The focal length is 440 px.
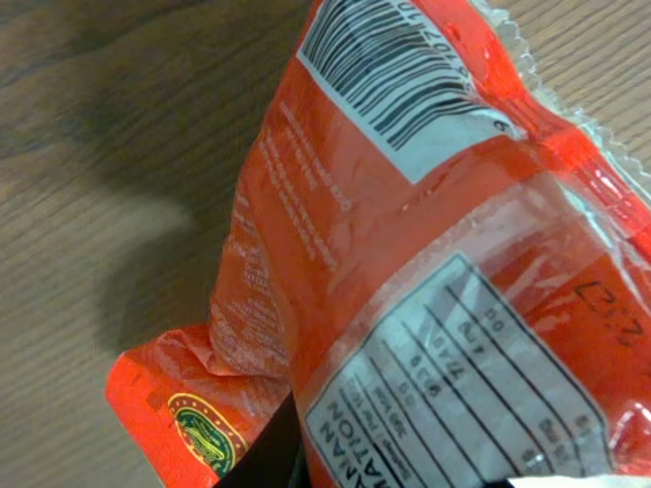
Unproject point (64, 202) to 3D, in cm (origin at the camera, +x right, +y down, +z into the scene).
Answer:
(-8.3, -1.3, 14.5)

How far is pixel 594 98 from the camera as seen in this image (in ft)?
0.47

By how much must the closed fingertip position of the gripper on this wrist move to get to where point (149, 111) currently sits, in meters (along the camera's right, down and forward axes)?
(-0.059, -0.075, 0.044)

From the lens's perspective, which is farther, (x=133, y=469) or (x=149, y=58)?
(x=133, y=469)

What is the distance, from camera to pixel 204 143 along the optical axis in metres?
0.14

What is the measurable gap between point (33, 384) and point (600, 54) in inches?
8.93

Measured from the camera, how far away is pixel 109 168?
0.14 metres

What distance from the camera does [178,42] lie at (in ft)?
0.44

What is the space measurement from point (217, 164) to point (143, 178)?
24 millimetres

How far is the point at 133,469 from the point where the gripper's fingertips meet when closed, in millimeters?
125

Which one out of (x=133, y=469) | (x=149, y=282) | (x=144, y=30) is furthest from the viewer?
(x=133, y=469)

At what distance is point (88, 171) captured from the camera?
0.468 ft

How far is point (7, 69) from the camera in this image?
13.4 cm

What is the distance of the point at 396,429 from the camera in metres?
0.05

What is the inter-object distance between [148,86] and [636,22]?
0.521 feet

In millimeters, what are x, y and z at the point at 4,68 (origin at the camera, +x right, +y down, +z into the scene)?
(-93, -51, 134)

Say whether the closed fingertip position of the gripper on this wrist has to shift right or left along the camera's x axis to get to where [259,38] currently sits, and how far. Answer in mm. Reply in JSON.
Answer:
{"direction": "left", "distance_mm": 25}

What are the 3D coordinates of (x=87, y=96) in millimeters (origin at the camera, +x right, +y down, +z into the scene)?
(-71, -44, 137)

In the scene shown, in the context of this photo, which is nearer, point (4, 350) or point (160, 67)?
point (160, 67)

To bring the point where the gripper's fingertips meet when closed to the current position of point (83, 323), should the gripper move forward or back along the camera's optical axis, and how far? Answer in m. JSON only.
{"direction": "forward", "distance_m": 0.062}

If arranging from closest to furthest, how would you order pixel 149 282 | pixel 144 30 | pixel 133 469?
pixel 144 30 → pixel 149 282 → pixel 133 469

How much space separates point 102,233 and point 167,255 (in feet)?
0.07

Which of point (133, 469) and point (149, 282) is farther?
point (133, 469)

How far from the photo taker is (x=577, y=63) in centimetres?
14.1

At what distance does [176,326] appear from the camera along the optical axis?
0.522 feet

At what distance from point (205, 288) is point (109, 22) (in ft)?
0.28
